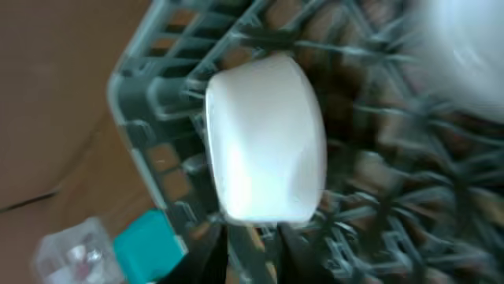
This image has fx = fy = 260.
> the grey dishwasher rack at column 150, row 102 less than 10 cm from the end effector fingertips
(a) Yes
(b) No
b
> the white bowl at column 267, row 138 less than 9 cm from the end effector fingertips
(a) No
(b) Yes
b
